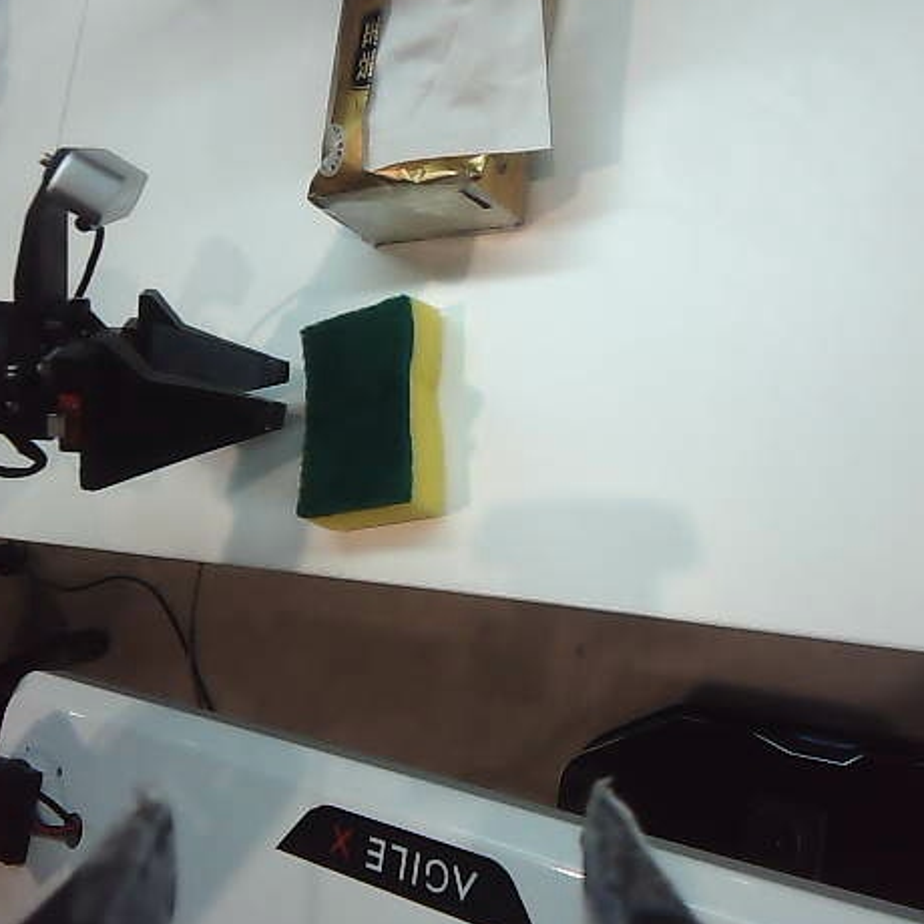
Q1. If the gripper had to move its fingertip point to the sponge, what x, y, z displacement in inches along the camera axes (x forward, y left, z up) would that be?
A1. (13.1, 1.4, 1.4)

